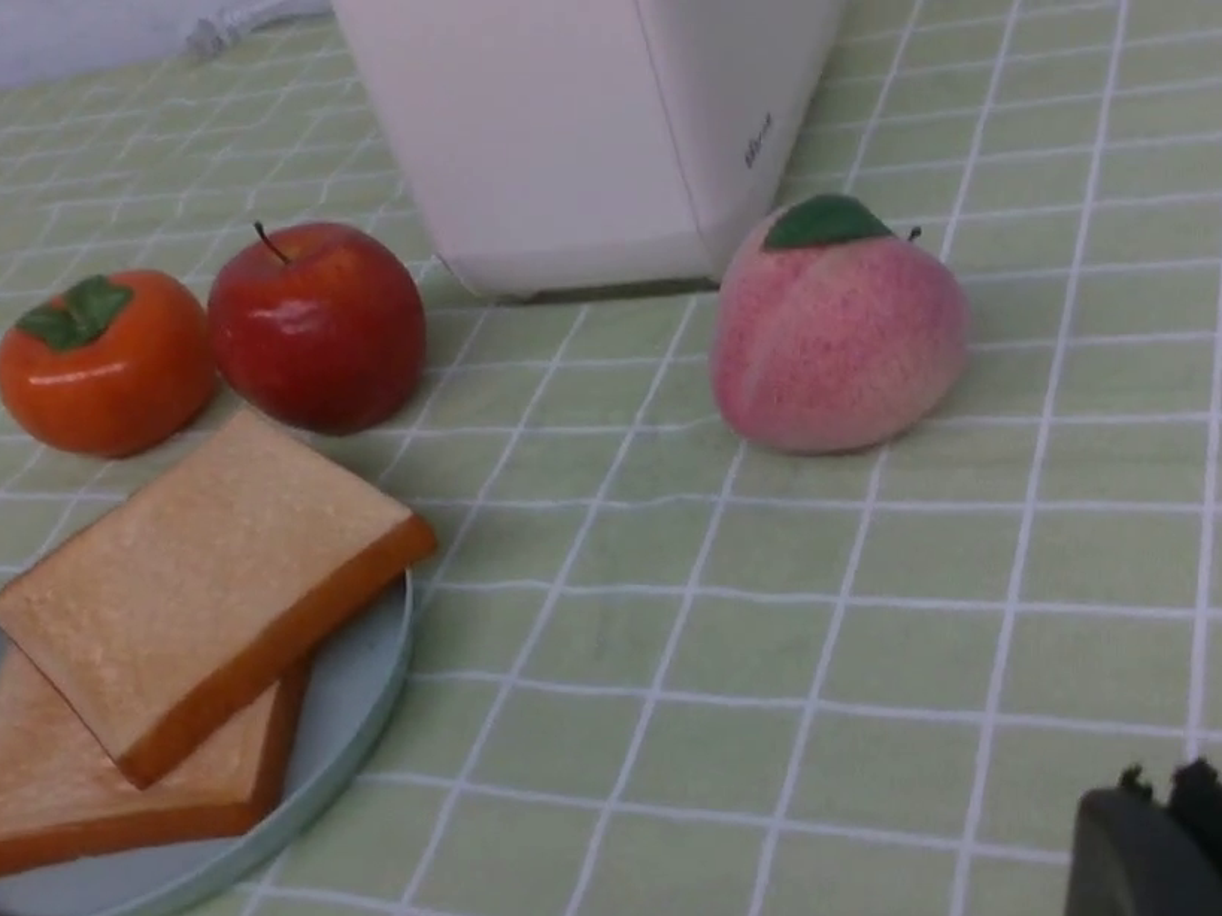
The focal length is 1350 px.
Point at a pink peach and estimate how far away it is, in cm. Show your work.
Pixel: (836, 360)
Edge pixels: (755, 440), (903, 240)
Span in pixels = sqrt((903 - 755)^2 + (440 - 240)^2) = 249 px
Real span: about 7.4 cm
Depth = focal length * real span / span in pixels = 1350 * 7.4 / 249 = 40.1 cm
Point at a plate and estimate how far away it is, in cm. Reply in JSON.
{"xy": [94, 897], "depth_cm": 40.4}
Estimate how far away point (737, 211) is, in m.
0.49
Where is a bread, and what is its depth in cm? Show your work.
Pixel: (206, 584)
Edge pixels: (65, 697), (340, 467)
Span in pixels = sqrt((340 - 65)^2 + (697 - 467)^2) = 359 px
Real span: about 11.4 cm
Depth = focal length * real span / span in pixels = 1350 * 11.4 / 359 = 42.9 cm
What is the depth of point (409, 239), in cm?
64.1
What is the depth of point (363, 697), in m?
0.42
